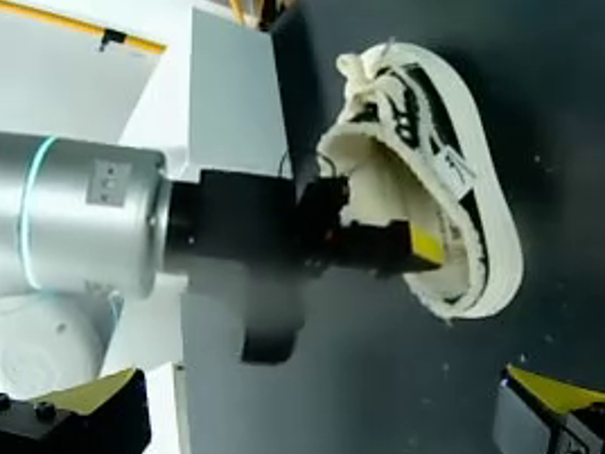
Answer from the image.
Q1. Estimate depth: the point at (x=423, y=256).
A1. 320 mm

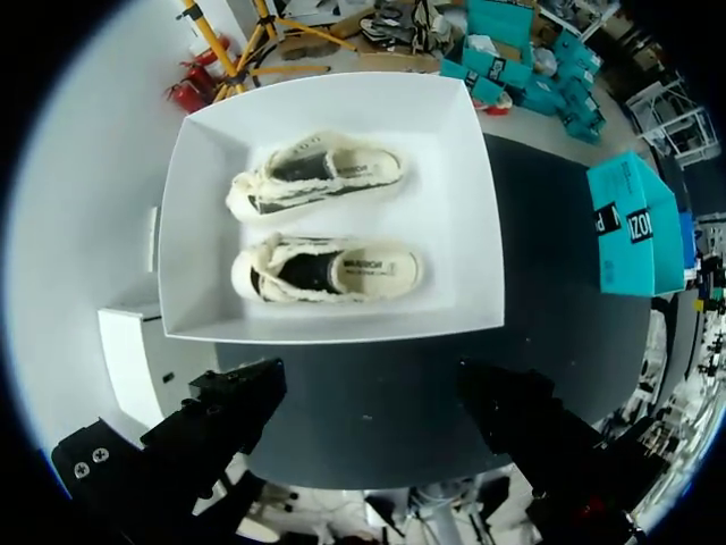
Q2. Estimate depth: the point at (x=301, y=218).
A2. 341 mm

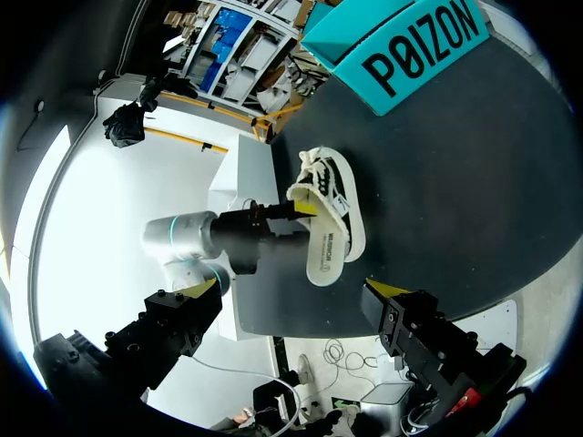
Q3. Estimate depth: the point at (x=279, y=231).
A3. 567 mm

